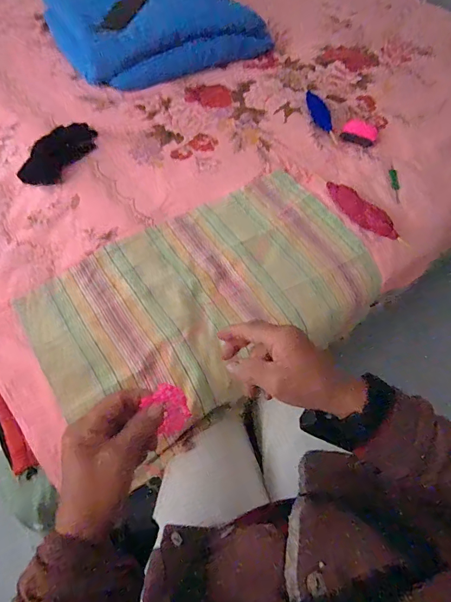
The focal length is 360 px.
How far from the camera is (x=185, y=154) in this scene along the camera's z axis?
34.19 inches

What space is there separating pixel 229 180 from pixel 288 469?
0.603 meters

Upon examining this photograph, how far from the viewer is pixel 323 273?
675 mm

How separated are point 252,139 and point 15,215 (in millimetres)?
565

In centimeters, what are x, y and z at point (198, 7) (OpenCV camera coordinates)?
(-8.0, -88.4, 110.2)

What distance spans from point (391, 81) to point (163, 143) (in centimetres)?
83.3

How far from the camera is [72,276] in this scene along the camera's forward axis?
66.1 centimetres

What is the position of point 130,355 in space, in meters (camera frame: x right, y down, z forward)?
(-0.147, 0.085, 0.574)

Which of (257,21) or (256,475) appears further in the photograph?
(257,21)

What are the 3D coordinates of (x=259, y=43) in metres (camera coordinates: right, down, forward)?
(0.111, -0.820, 1.153)

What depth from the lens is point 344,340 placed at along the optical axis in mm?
657

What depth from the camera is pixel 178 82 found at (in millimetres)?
1048

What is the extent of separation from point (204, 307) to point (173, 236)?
0.174 metres

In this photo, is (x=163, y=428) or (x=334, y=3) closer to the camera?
(x=163, y=428)

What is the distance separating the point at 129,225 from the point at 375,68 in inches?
40.63

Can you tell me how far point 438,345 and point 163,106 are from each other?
88.5 centimetres

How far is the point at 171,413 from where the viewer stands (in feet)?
1.146

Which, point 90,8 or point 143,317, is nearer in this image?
point 143,317

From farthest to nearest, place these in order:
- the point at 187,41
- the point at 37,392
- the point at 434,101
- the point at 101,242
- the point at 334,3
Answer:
the point at 334,3
the point at 434,101
the point at 187,41
the point at 101,242
the point at 37,392

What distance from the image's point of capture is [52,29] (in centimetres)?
111.0

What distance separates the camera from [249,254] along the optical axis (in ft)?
2.236

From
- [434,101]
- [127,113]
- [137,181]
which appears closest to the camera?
[137,181]

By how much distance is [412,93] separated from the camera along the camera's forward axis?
1178 mm
